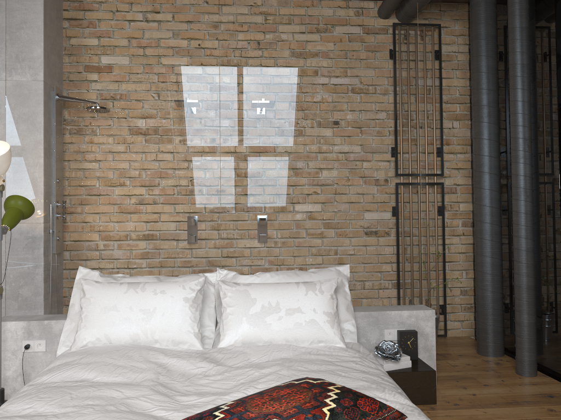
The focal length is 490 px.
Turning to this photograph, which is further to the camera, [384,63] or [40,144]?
[384,63]

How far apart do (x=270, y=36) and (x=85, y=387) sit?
2.48 metres

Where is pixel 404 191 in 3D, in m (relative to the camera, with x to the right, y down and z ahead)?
(0.88, -0.13, 3.43)

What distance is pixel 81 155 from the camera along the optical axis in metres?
3.25

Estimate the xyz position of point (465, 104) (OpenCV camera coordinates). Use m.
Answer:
(1.74, -0.99, 4.58)

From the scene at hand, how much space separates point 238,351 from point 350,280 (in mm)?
1112

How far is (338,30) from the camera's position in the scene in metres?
3.42

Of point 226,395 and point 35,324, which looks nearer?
point 226,395

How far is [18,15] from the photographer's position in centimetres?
324

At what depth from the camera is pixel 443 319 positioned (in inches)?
174

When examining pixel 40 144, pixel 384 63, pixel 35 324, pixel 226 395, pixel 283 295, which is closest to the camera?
pixel 226 395

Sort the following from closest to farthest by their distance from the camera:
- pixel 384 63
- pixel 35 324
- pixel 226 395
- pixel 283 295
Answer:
1. pixel 226 395
2. pixel 283 295
3. pixel 35 324
4. pixel 384 63

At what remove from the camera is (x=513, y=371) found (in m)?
3.48

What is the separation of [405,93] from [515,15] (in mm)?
941

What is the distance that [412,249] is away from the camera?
11.2 ft

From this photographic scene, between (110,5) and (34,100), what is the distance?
32.3 inches

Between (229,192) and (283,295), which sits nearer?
(283,295)

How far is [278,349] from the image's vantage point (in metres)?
2.57

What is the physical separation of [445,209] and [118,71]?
121 inches

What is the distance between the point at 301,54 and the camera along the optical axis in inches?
133

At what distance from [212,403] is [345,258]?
170cm

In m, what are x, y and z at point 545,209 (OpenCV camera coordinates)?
(1.89, 0.00, 3.46)

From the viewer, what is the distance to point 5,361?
9.78 ft
